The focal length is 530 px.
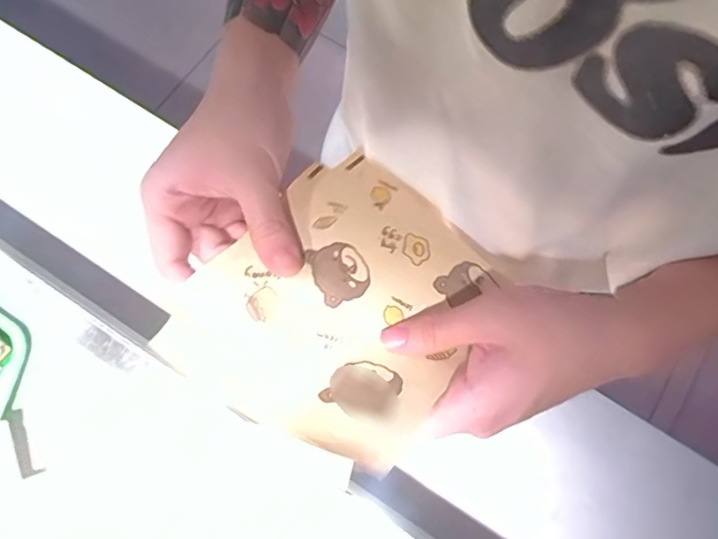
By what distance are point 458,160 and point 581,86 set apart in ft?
0.30

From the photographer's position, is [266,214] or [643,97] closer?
[643,97]

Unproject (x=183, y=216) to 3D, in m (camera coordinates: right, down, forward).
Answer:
(-0.090, -0.028, 0.281)

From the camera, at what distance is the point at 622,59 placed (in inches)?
7.72

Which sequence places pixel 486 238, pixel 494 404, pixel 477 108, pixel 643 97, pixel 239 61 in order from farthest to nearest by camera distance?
pixel 486 238, pixel 239 61, pixel 477 108, pixel 494 404, pixel 643 97

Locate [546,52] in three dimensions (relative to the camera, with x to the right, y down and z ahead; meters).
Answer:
(0.077, -0.089, 0.211)

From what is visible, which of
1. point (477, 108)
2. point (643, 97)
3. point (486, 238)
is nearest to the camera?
point (643, 97)

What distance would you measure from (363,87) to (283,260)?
0.12 metres

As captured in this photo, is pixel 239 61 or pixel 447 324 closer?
pixel 447 324

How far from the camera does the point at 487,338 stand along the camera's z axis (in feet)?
0.81

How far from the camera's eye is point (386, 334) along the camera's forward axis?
0.910 feet

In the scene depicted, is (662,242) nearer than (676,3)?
No

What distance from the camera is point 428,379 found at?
26.0 centimetres

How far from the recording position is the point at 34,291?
568mm

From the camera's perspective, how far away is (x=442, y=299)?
290mm

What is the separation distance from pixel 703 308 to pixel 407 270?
148mm

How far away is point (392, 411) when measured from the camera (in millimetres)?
248

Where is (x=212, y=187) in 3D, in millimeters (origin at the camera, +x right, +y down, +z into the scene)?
(-75, -42, 281)

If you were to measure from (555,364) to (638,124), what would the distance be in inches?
4.36

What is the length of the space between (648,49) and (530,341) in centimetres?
13.0

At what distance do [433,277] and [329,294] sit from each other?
5.8 cm

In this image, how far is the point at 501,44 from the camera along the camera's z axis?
22.1 centimetres

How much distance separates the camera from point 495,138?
0.27m
